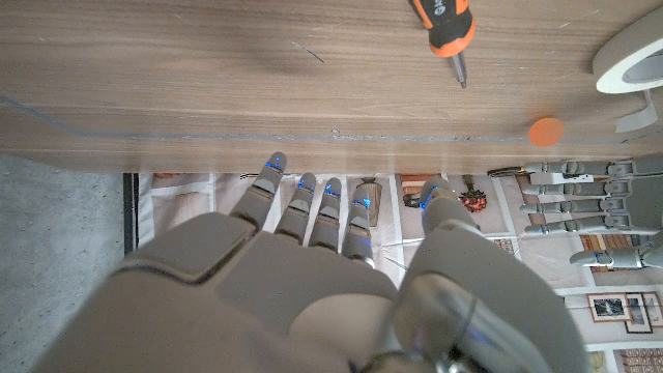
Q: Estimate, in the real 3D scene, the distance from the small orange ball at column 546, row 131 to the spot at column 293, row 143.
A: Approx. 43 centimeters.
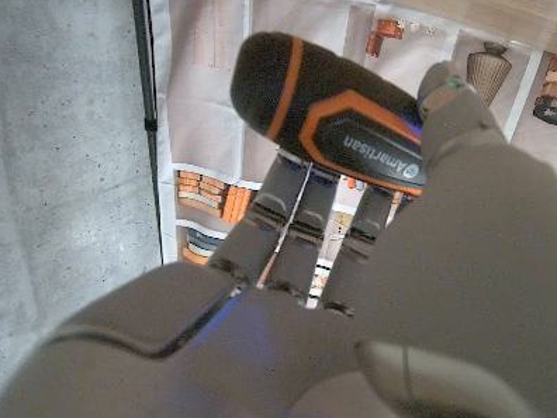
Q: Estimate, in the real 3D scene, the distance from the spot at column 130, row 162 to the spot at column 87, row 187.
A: Approx. 13 centimeters.
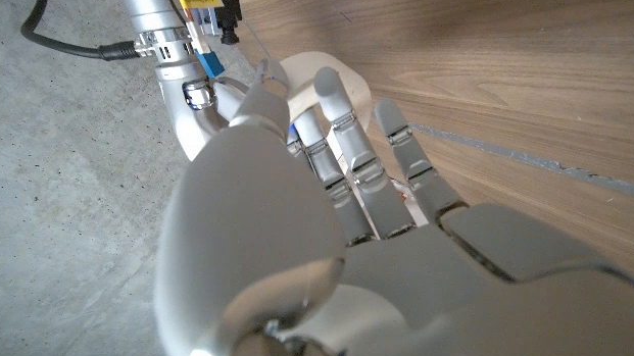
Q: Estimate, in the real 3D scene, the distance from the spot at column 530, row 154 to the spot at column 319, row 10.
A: Approx. 35 centimeters.
